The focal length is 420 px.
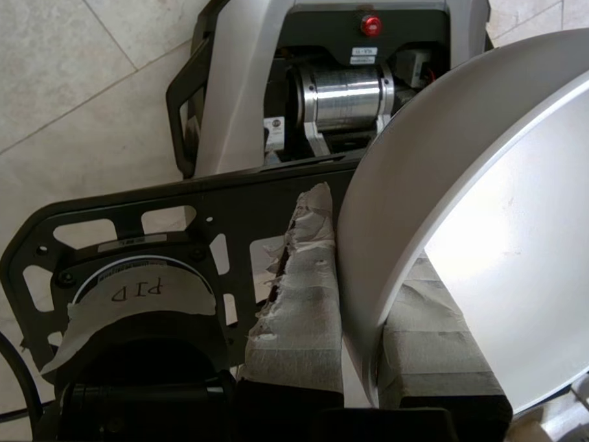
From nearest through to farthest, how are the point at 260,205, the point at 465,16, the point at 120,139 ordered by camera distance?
1. the point at 260,205
2. the point at 465,16
3. the point at 120,139

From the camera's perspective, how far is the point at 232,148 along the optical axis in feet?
2.16

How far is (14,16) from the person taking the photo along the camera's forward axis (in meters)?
0.69

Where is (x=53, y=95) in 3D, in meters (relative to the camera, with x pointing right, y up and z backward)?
(-0.427, 0.223, -0.769)

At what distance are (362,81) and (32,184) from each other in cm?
66.4

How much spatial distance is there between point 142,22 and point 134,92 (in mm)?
125

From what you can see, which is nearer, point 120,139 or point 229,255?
point 229,255

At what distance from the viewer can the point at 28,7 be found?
0.68 meters

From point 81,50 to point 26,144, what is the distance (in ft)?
0.69

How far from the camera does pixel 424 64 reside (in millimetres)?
743

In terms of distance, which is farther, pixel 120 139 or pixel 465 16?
pixel 120 139

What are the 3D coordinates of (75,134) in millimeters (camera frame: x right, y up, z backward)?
(-413, 164, -818)

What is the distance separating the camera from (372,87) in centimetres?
71.0

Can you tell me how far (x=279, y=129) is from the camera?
0.71 m

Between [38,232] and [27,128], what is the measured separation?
0.65 m

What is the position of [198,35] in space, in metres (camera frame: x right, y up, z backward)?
(-0.138, 0.270, -0.622)

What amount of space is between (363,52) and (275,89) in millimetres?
144

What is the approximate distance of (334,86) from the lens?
70.2 cm

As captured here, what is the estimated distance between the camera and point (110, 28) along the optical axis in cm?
73.3

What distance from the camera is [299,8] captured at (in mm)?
562

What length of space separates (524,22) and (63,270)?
1084 millimetres

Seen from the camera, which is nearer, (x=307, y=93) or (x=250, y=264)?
(x=250, y=264)

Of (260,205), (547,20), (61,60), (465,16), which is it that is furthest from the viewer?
(547,20)
